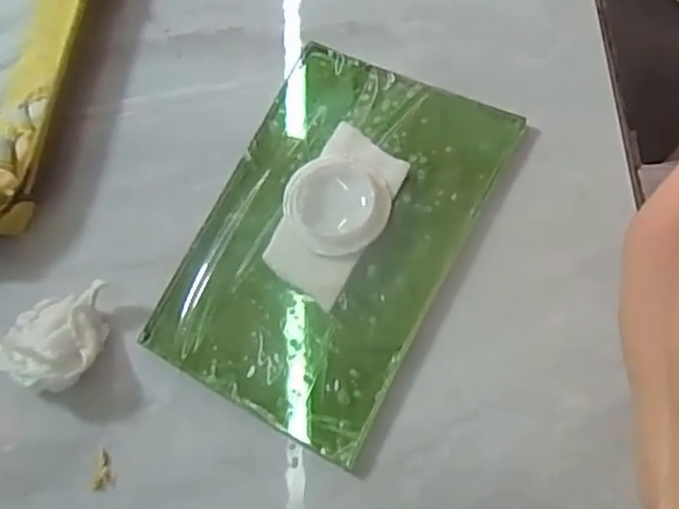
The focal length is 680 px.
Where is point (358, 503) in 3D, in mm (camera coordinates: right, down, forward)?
(5, 60, 164)

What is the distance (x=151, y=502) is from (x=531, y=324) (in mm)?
105

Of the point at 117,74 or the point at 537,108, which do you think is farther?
the point at 117,74

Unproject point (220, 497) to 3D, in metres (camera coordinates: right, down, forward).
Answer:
(-0.029, 0.060, 0.170)

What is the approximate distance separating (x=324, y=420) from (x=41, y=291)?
0.089m

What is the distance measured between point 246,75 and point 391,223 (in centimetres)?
6.8

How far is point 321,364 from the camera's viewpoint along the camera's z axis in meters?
0.173

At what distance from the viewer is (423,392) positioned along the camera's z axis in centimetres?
17.0

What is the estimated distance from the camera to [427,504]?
6.41 inches

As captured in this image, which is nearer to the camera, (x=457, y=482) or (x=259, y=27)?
(x=457, y=482)

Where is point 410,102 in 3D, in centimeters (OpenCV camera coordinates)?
(2.0, -4.3, 19.4)

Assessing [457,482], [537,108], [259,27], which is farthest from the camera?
[259,27]

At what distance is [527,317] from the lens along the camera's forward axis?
0.173 meters

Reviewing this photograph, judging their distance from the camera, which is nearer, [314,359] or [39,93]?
[314,359]

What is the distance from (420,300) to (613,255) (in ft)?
0.171

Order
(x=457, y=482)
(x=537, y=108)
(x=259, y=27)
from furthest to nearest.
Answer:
1. (x=259, y=27)
2. (x=537, y=108)
3. (x=457, y=482)

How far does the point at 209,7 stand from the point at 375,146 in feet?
0.254

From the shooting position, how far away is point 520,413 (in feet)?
0.544

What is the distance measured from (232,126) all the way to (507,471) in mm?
123

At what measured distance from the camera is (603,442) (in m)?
0.161

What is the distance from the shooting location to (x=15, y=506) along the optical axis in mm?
176

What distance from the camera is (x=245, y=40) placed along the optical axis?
21.4 cm

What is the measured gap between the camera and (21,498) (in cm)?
17.6
